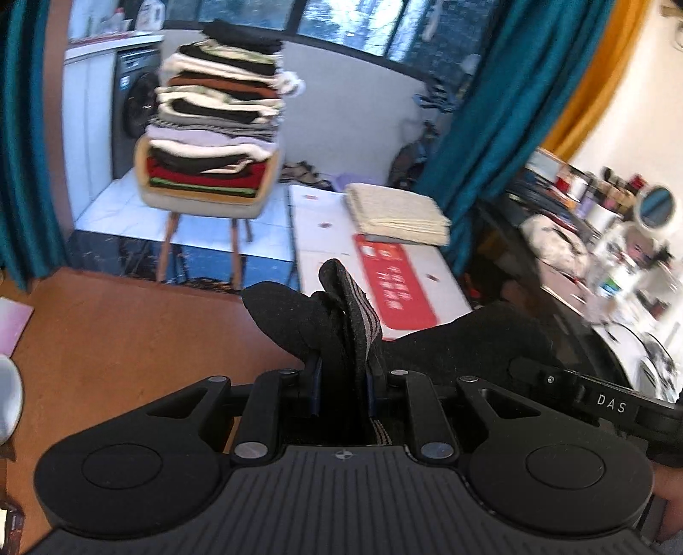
Along the camera's viewing axis, pixel 226,479 is 5.1 cm out.
Along the camera's viewing axis, pixel 129,311 is 102.4 cm out.
Along the camera's viewing axis, pixel 204,55 is 79.3 cm out.
Along the camera's viewing axis, pixel 147,223 is 143.0 cm out.
Along the camera's viewing axis, pixel 211,76 is 85.1 cm out.
